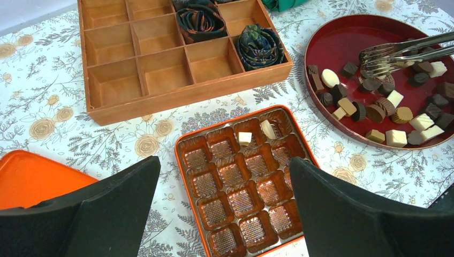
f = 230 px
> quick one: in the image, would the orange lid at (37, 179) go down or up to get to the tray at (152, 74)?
up
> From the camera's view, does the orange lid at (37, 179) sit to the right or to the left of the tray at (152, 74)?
left
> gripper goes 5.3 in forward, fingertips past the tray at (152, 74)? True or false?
False
